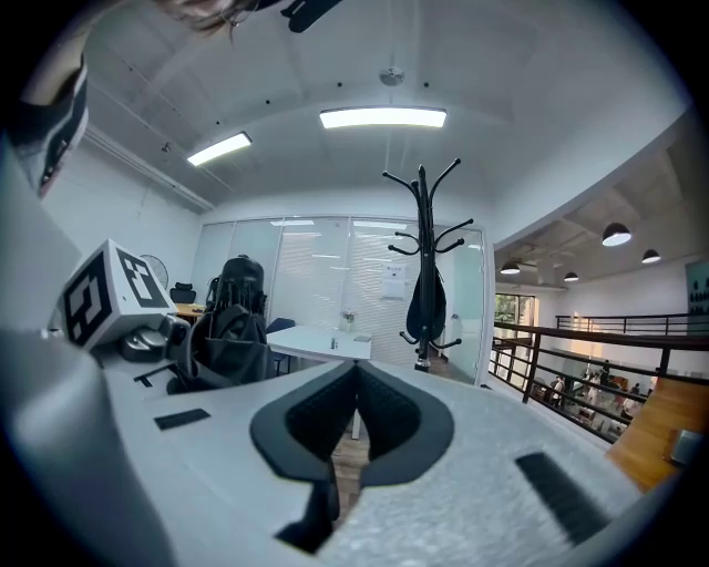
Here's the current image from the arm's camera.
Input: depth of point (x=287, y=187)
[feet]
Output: 8.5 ft
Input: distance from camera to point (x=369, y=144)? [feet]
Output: 7.3 ft
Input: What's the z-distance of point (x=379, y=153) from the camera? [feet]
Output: 7.8 ft
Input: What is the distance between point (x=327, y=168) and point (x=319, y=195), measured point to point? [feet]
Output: 1.8 ft
